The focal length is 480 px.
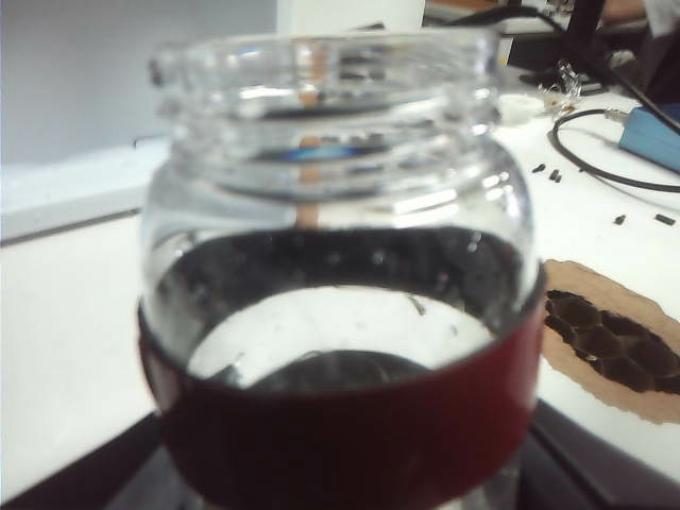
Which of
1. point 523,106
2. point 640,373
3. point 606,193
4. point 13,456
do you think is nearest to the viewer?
point 13,456

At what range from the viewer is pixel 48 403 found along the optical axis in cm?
18.4

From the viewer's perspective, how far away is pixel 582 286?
25.5 centimetres

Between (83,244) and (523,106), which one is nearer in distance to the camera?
(83,244)

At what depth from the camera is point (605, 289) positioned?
0.835ft

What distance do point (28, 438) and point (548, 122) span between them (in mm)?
463

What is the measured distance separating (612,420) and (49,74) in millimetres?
305

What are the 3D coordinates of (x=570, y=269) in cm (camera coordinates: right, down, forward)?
(12.2, 0.7, 26.8)

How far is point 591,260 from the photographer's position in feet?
0.914

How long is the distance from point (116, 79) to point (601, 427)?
0.291 m

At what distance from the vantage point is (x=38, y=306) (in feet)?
0.740

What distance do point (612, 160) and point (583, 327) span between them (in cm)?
23.3

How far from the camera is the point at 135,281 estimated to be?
24.4cm

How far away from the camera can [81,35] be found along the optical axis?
0.806 ft

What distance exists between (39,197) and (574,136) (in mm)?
419

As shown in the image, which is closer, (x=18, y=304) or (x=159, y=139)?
(x=18, y=304)

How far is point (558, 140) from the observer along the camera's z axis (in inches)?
16.38

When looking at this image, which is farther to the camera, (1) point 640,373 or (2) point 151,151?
(2) point 151,151

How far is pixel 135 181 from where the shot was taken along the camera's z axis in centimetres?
28.9

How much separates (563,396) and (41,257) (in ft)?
0.846

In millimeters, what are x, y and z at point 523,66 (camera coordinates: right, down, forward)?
(232, -253, 646)

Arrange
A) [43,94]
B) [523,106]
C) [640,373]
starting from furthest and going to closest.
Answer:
[523,106] → [43,94] → [640,373]

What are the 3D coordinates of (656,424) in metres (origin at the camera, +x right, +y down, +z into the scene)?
(0.117, 0.064, 0.184)
